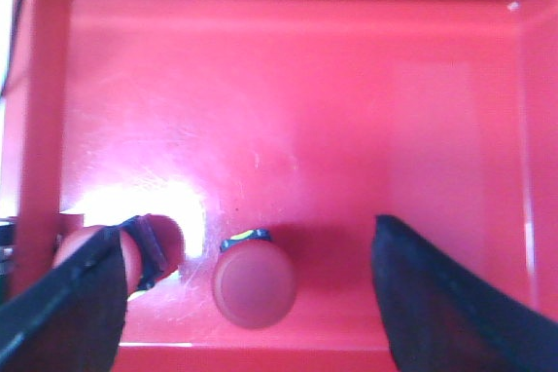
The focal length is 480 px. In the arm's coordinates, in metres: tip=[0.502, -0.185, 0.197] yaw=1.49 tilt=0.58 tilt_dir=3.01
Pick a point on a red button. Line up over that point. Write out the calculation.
Red button: pixel (255, 283)
Going straight down, the gripper lands at: (247, 246)
Gap right in the picture ≈ 0.003 m
Gap up in the picture ≈ -0.016 m
Picture right, in the arm's axes = (cos(yaw), sin(yaw)) = (cos(1.49), sin(1.49)) = (0.081, 0.997)
Picture up, in the arm's axes = (-sin(yaw), cos(yaw)) = (-0.997, 0.081)
Move = gap right · picture right + gap up · picture up = 0.003 · (0.081, 0.997) + (-0.016) · (-0.997, 0.081) = (0.016, 0.002) m
Goal = tip + move = (0.502, -0.185) + (0.016, 0.002) = (0.518, -0.183) m
Length of the move = √(0.016² + 0.002²) = 0.016 m
Already lined up (within 0.02 m)? 0.016 < 0.02, so yes
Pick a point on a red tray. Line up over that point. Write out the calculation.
Red tray: pixel (325, 99)
Going straight down, the gripper lands at: (247, 246)
Gap right in the picture ≈ 0.052 m
Gap up in the picture ≈ 0.086 m
Picture right, in the arm's axes = (cos(yaw), sin(yaw)) = (cos(1.49), sin(1.49)) = (0.081, 0.997)
Picture up, in the arm's axes = (-sin(yaw), cos(yaw)) = (-0.997, 0.081)
Move = gap right · picture right + gap up · picture up = 0.052 · (0.081, 0.997) + 0.086 · (-0.997, 0.081) = (-0.082, 0.059) m
Goal = tip + move = (0.502, -0.185) + (-0.082, 0.059) = (0.420, -0.126) m
Length of the move = √((-0.082)² + 0.059²) = 0.101 m
Already lined up (within 0.02 m)? 0.101 ≥ 0.02, so no
